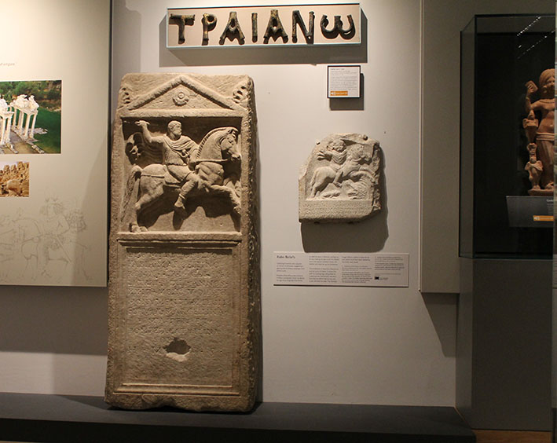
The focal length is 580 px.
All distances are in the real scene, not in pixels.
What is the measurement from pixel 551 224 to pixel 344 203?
119cm

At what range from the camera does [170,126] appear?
364 centimetres

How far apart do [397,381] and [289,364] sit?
704 mm

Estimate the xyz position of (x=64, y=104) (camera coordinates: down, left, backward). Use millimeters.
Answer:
(-771, 1407, -3799)

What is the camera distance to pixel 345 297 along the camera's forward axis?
376cm

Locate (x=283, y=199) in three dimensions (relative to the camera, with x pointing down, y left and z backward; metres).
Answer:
(-0.15, -0.03, -3.80)

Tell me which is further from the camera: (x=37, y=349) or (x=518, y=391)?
(x=37, y=349)

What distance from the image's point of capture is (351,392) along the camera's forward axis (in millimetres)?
3760

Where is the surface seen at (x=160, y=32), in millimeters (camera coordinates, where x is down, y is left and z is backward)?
(-1267, 790, -3881)

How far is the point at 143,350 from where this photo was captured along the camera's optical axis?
3.59m

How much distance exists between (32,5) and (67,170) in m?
1.12

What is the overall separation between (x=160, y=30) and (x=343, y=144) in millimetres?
1453

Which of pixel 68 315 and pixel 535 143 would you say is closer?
pixel 535 143

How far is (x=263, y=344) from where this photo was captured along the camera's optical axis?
3.80 m

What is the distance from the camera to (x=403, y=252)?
375 cm

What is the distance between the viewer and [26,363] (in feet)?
13.0

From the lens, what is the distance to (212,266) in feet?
11.7

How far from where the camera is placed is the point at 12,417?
136 inches

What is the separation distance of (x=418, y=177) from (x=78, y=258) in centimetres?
228

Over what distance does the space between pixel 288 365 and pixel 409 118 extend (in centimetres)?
179
